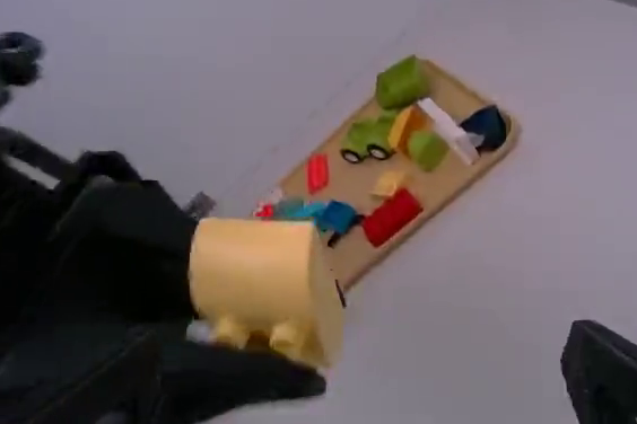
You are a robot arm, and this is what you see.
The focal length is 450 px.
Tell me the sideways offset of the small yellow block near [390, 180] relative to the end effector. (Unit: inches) 1.1 in right.
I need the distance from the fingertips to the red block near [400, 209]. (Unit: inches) 14.6 in.
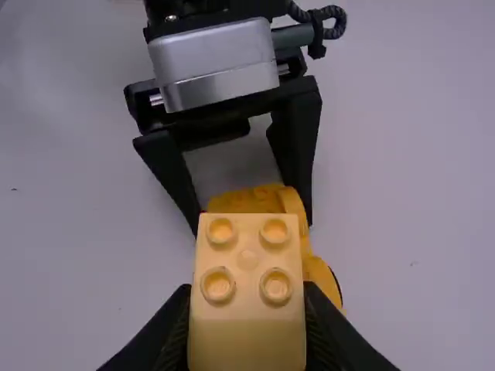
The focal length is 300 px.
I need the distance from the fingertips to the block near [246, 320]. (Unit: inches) 0.4 in.
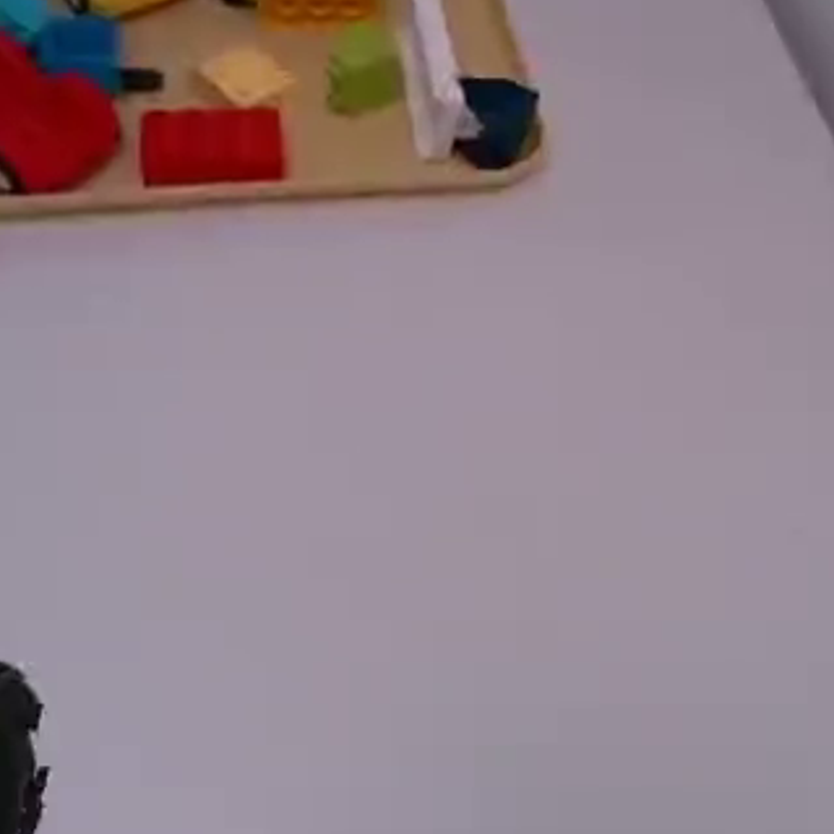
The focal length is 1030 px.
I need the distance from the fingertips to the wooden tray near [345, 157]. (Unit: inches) 17.1 in.
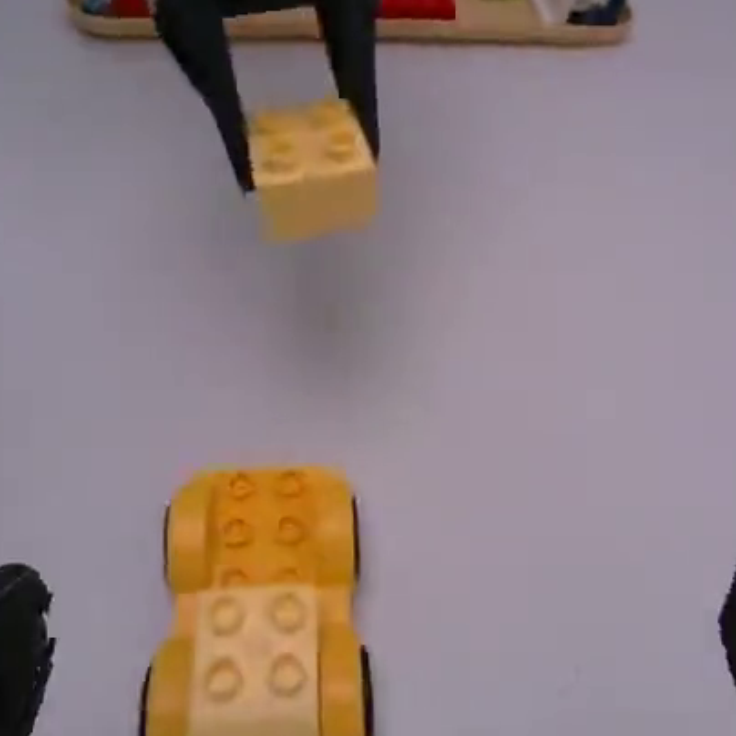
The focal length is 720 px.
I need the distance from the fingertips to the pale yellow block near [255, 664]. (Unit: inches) 4.3 in.
